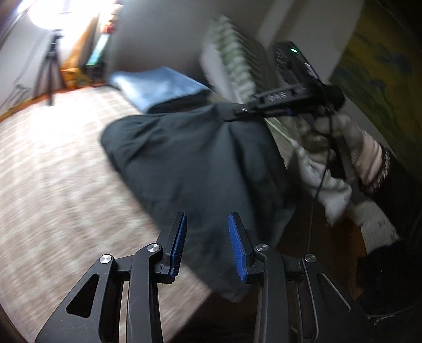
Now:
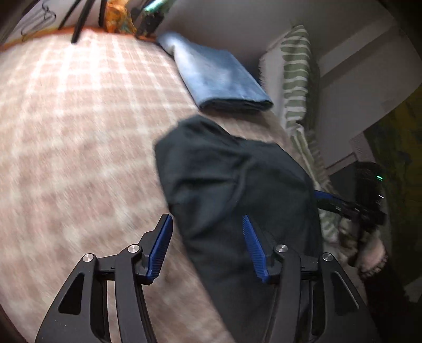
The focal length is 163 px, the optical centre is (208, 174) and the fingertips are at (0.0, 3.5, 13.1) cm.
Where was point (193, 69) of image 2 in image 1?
[136, 91]
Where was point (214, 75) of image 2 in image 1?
[154, 89]
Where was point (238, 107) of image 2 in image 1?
[181, 104]
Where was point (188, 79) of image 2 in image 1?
[134, 100]
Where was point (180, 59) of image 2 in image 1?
[124, 89]
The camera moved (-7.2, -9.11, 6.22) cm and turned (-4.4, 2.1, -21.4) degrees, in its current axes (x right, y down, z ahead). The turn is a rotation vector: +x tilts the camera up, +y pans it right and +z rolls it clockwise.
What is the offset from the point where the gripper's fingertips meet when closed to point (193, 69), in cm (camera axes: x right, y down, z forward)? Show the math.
In image 1: (136, 91)
Lens distortion: too large to triangulate
Depth by eye ≈ 23.4 cm
Right of the camera ≈ -2.5 cm
Down from the camera ≈ -18.0 cm
From the fingertips = (right, down, depth) - fingertips = (-2.5, -18.0, 23.4) - (0.0, 3.5, 13.1) = (-2.5, -21.5, 10.3) cm
Is that point where the fingertips would close? no
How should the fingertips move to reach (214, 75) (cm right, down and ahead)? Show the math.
In image 1: (154, 89)
Lens distortion: too large to triangulate
Depth by eye ≈ 27.4 cm
Right of the camera ≈ 1.2 cm
Down from the camera ≈ -19.4 cm
From the fingertips = (right, down, depth) - fingertips = (1.2, -19.4, 27.4) - (0.0, 3.5, 13.1) = (1.2, -22.9, 14.3) cm
Is that point where the fingertips would close? no
